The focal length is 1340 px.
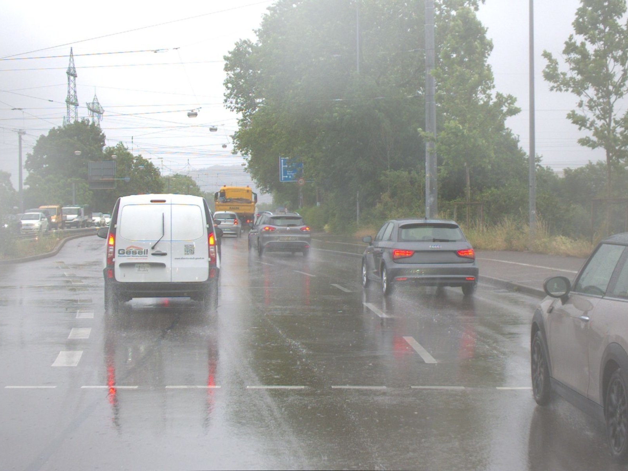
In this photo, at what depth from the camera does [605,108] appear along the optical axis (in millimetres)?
37082

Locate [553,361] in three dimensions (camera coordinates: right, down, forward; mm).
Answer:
(1825, 957, 10288)

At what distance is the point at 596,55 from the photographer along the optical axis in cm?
3562

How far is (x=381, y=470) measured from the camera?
8.17 metres

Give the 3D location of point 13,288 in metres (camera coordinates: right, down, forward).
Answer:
(-8.63, 1.51, 38.55)

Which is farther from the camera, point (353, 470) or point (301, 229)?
point (301, 229)

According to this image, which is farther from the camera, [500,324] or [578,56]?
[578,56]

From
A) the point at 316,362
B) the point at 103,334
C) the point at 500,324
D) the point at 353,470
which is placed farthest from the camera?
the point at 500,324

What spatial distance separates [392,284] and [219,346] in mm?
5919

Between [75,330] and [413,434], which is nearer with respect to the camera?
[413,434]

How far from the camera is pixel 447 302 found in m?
23.0

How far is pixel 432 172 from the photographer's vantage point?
191ft

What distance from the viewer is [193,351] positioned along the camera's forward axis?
1974 cm

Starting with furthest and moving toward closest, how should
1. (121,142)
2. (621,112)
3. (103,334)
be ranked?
(621,112), (121,142), (103,334)

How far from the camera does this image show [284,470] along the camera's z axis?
8.14 metres

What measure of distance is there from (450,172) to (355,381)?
46835mm

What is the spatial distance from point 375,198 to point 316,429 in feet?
186

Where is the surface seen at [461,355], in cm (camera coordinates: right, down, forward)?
(255, 206, 2323)

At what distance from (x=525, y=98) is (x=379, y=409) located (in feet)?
127

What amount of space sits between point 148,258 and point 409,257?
5.43 metres

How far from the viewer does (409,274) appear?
913 inches

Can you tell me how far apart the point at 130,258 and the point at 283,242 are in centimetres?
2313

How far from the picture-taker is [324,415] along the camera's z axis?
34.0 feet
